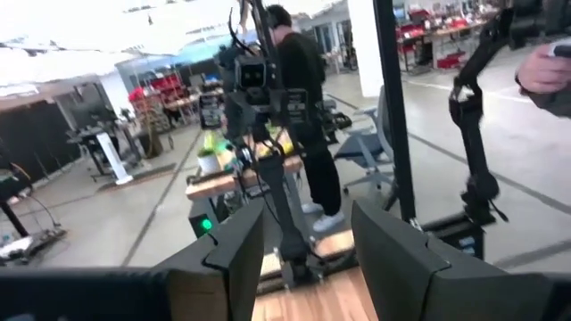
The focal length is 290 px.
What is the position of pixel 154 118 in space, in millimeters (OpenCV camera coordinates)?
(-2693, -914, 5838)

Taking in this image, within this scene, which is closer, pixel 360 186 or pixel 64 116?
pixel 360 186

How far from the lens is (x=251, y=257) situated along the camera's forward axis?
7.7 cm

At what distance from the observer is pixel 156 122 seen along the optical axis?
19.336ft

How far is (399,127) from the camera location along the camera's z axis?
764 mm

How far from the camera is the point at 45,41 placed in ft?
16.409

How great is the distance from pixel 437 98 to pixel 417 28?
1.540m

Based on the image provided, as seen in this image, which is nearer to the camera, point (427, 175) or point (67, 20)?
point (427, 175)

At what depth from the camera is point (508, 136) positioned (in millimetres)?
3364

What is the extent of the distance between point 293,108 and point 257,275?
0.447 metres

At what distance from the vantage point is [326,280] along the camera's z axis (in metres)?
0.898

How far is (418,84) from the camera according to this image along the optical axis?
5.904m

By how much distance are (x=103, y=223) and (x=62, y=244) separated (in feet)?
1.662

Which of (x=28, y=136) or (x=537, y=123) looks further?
(x=28, y=136)

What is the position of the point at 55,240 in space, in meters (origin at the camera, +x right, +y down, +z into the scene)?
(-3.133, 1.043, 3.861)

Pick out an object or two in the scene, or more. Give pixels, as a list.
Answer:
- person [299,81]

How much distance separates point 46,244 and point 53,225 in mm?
592

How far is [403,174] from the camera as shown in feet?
2.696
